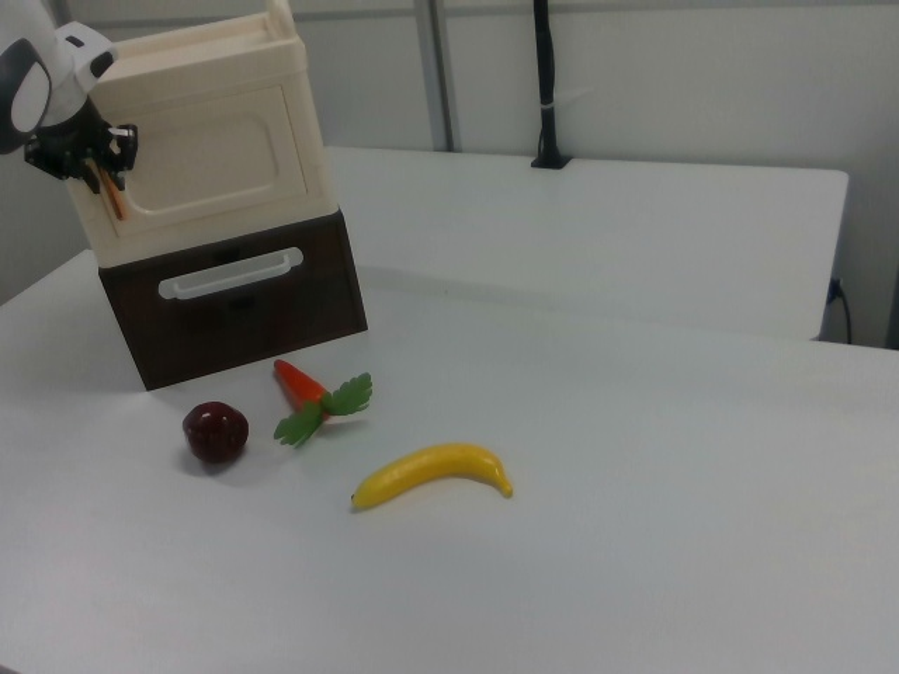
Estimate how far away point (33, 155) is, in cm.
102.1
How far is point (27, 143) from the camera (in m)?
1.025
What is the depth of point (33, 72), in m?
0.816
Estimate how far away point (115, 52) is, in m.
0.957
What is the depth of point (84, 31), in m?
0.950
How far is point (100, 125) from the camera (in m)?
0.999
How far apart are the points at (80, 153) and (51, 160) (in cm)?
4.4
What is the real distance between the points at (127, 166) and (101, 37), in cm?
17.0
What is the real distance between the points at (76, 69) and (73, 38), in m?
0.050
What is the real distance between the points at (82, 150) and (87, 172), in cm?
6.1
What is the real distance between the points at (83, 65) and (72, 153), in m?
0.134
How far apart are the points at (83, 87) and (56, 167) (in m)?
0.159
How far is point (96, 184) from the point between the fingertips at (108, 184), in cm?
1.5
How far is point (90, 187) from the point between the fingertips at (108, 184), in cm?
2.7
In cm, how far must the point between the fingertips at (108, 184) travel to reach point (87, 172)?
3.7
